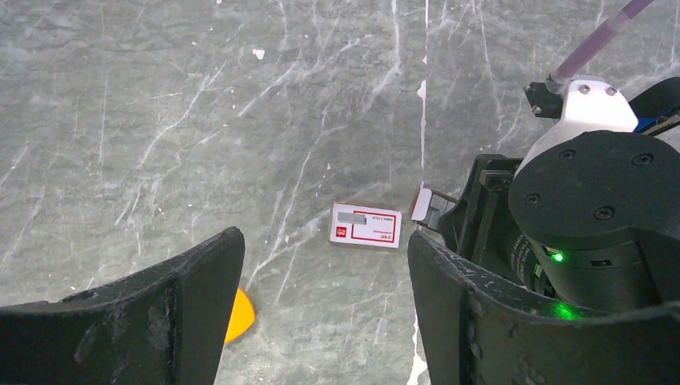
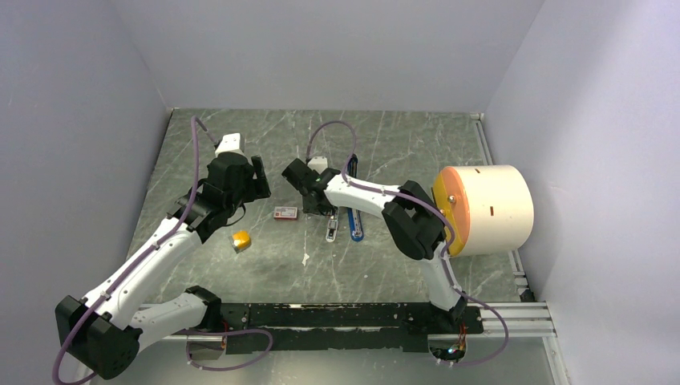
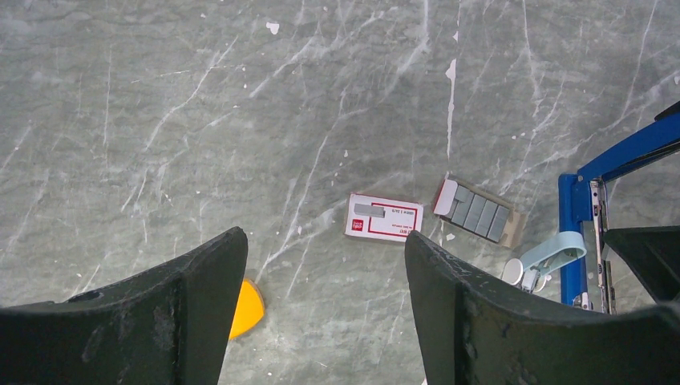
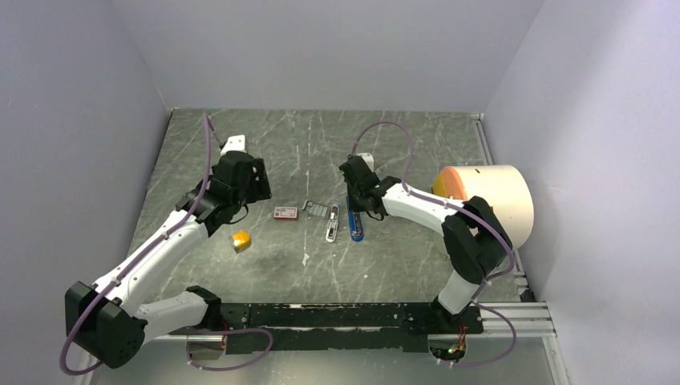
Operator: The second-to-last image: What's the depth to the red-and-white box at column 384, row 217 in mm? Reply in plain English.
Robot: The red-and-white box at column 384, row 217 has a depth from the camera of 312 mm.
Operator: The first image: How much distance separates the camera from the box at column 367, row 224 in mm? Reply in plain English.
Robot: The box at column 367, row 224 lies at roughly 337 mm from the camera.
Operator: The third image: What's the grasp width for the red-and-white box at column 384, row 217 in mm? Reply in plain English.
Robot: In reality, the red-and-white box at column 384, row 217 is 37 mm wide.
